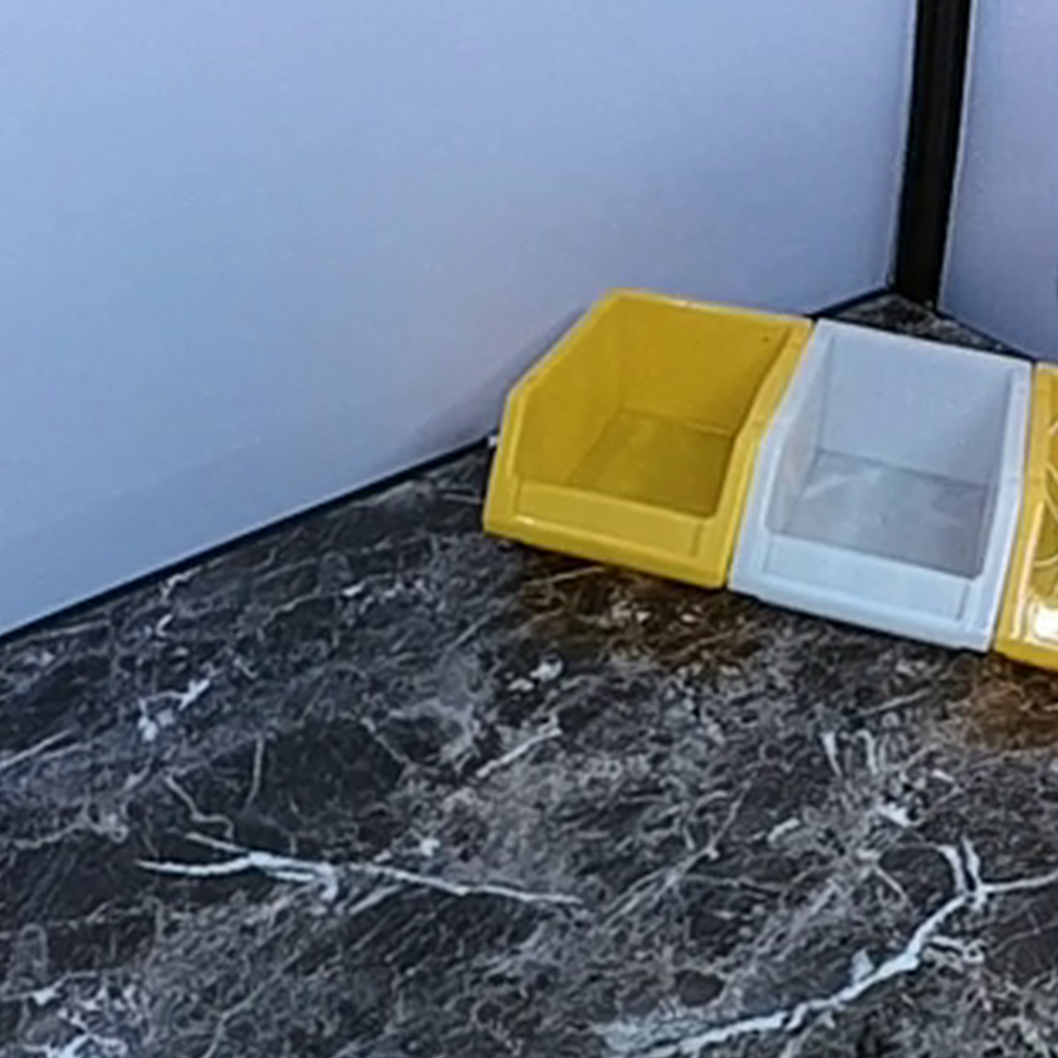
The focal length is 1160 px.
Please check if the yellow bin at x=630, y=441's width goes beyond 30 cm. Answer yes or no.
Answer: No.
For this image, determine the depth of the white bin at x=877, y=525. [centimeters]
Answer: 57.6 cm.
